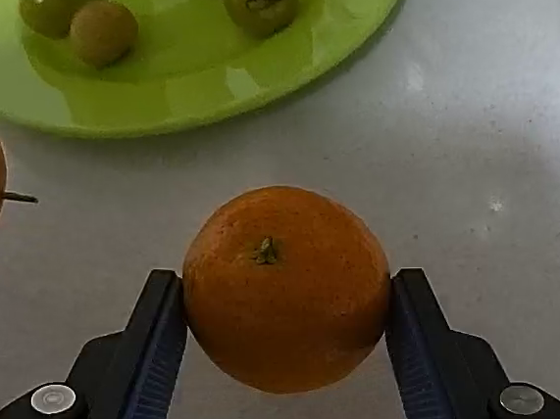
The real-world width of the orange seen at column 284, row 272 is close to 1.5 in.
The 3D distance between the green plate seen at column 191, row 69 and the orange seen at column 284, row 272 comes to 5.7 in.
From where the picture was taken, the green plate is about 9.3 in away.
